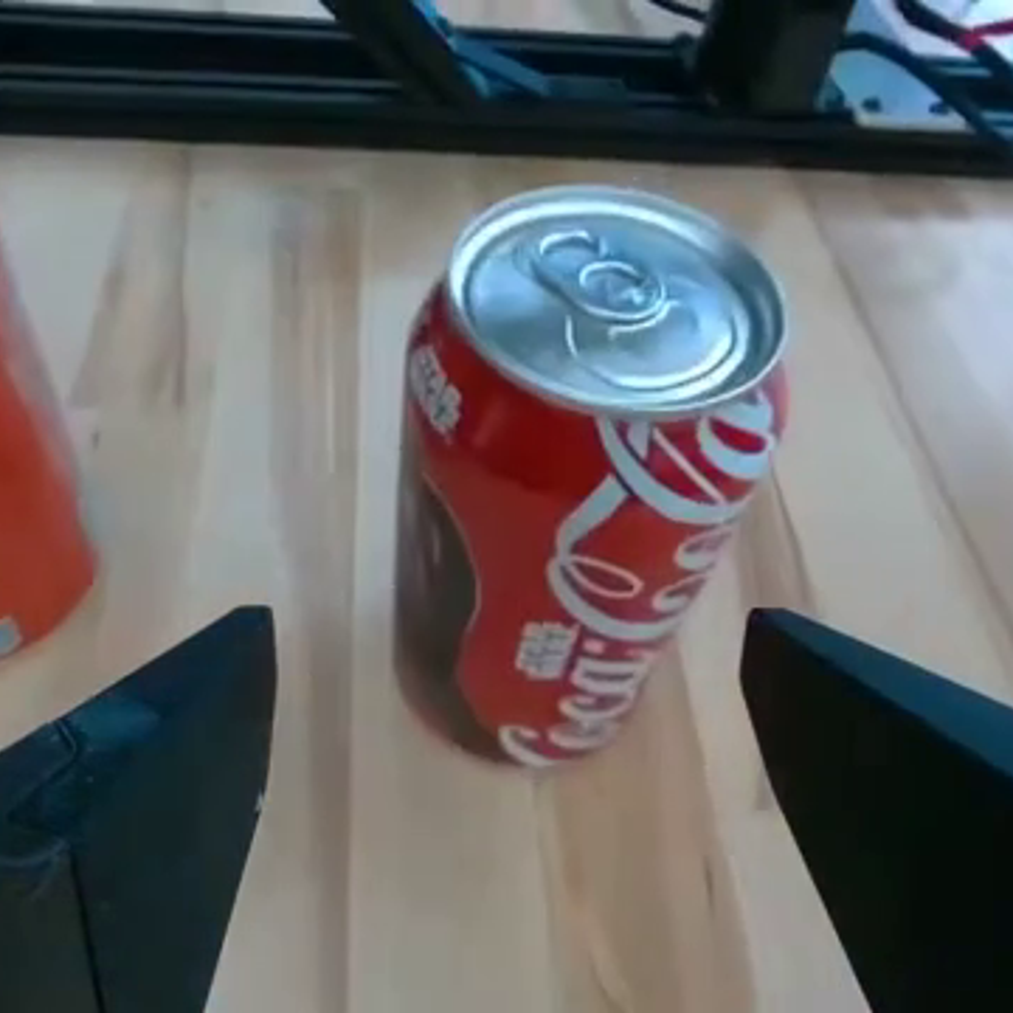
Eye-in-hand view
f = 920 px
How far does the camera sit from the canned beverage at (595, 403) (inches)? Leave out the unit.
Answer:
5.1
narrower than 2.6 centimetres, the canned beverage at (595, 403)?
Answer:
no
